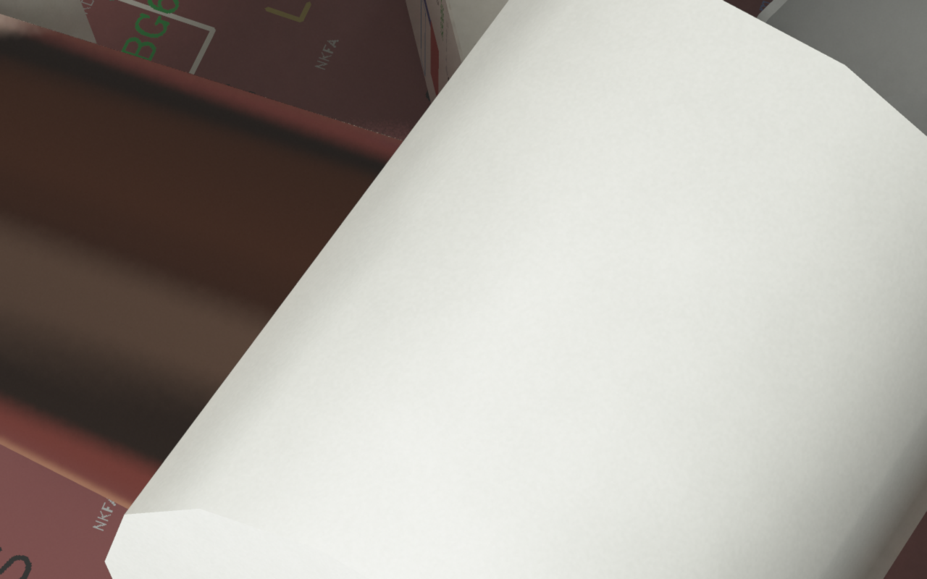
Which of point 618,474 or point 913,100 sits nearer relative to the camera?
point 618,474

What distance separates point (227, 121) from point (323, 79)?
0.486m

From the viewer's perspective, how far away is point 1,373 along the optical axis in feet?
2.373

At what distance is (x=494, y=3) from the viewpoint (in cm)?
110.4

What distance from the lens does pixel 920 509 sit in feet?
2.072

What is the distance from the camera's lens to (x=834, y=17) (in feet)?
3.839

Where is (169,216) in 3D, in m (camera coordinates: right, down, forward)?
(-0.049, -0.012, 0.681)

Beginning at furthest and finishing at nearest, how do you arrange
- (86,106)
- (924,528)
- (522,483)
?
1. (924,528)
2. (86,106)
3. (522,483)

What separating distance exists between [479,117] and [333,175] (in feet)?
0.157

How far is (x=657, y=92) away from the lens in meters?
0.612

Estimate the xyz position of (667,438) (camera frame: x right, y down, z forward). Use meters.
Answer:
(0.029, 0.021, 0.589)

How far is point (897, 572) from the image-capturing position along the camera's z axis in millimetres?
1113

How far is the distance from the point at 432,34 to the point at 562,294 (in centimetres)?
55.9

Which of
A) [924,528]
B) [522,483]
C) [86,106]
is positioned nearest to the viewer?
[522,483]

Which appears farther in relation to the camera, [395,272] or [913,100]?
[913,100]

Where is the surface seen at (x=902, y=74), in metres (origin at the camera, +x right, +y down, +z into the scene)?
(0.126, -0.062, 1.181)

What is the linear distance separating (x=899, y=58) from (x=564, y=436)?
0.613 m

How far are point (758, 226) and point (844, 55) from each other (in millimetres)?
580

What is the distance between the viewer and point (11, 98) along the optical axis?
747mm

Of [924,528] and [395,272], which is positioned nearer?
[395,272]

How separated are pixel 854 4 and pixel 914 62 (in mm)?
26

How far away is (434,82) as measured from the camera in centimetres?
116.6

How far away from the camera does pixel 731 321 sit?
1.959 ft
